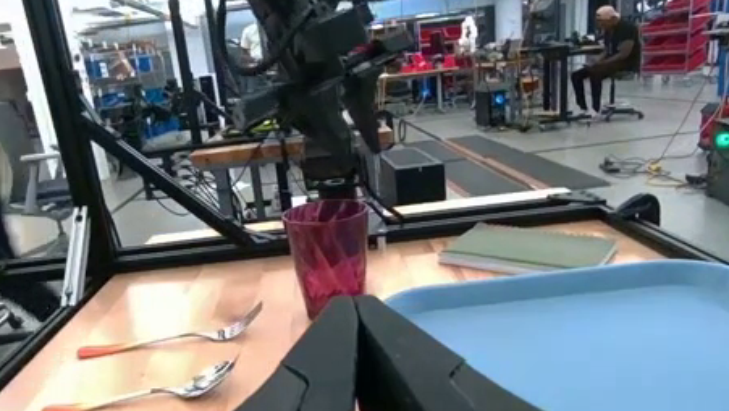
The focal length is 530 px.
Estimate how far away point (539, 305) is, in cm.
52.1
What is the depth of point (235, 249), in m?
0.767
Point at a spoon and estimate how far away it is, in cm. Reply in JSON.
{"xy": [210, 377], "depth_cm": 45.5}
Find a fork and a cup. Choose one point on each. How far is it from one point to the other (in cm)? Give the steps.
Fork: pixel (231, 332), depth ≈ 54.2 cm
Cup: pixel (332, 235), depth ≈ 52.1 cm
Gap in the image plane ≈ 14.3 cm
Depth gap = 54.2 − 52.1 = 2.1 cm
Total distance = √(gap in the image plane² + depth gap²) = √(14.3² + 2.1²) = 14.5 cm
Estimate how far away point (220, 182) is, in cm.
188.5
